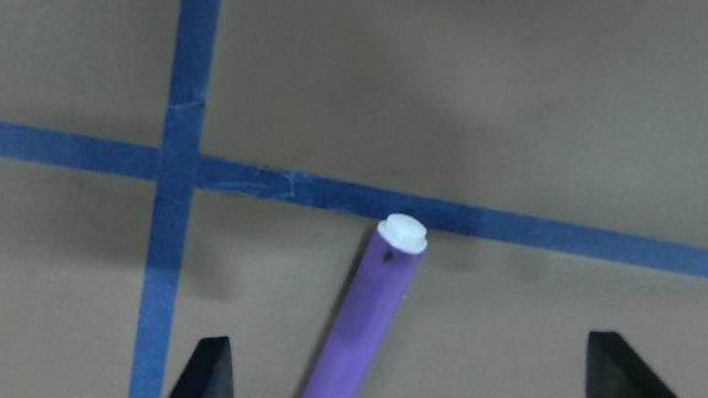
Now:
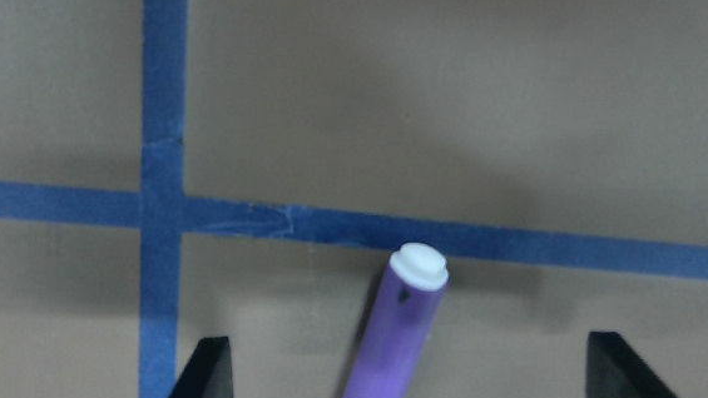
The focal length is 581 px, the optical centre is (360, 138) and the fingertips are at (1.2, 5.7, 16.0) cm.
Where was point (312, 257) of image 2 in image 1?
[308, 220]
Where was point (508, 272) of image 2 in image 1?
[478, 245]
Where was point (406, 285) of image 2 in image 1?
[390, 249]
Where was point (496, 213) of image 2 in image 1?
[473, 193]
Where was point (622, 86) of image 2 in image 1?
[588, 94]
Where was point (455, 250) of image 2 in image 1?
[434, 223]
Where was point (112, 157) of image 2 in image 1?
[139, 114]
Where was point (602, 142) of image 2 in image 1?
[568, 140]
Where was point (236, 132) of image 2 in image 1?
[253, 101]
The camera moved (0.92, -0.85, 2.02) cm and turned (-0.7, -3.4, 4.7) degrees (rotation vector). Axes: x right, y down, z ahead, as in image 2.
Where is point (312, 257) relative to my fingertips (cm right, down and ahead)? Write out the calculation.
Same point in image 1: (308, 220)
Lens distortion: small
Without the rotation = (308, 220) rotated by (0.7, 3.4, -4.7) degrees = (349, 215)
Disparity in y = 215 - 257 = -42 px
Pixels from centre = 215 - 138 = 77 px
Depth = (focal length × move down - pixels from centre × move ahead) / disparity = (581 × (-0.85) - 77 × 2.02) / (-42) = (-493.85 - 155.54) / (-42) = -649.39 / (-42) = 15.5 cm
Right of the camera = (x - centre x) × depth / focal length = (312 - 360) × 15.5 / 581 = -1.3 cm
Down from the camera = (y - centre y) × depth / focal length = (257 - 138) × 15.5 / 581 = 3.2 cm
Offset = (right, down, depth) - fingertips = (-1.3, 3.2, 15.5) - (1.2, 5.7, 16.0) = (-2.5, -2.5, -0.5) cm
Between the fingers? no
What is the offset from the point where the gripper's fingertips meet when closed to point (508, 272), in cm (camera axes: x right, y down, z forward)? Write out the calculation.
Same point in image 1: (478, 245)
Lens distortion: small
Without the rotation = (478, 245) rotated by (0.7, 3.4, -4.7) degrees = (522, 228)
Disparity in y = 228 - 272 = -44 px
Pixels from centre = 228 - 138 = 90 px
Depth = (focal length × move down - pixels from centre × move ahead) / disparity = (581 × (-0.85) - 90 × 2.02) / (-44) = (-493.85 - 181.8) / (-44) = -675.65 / (-44) = 15.4 cm
Right of the camera = (x - centre x) × depth / focal length = (508 - 360) × 15.4 / 581 = 3.9 cm
Down from the camera = (y - centre y) × depth / focal length = (272 - 138) × 15.4 / 581 = 3.6 cm
Offset = (right, down, depth) - fingertips = (3.9, 3.6, 15.4) - (1.2, 5.7, 16.0) = (2.7, -2.1, -0.6) cm
Between the fingers? no
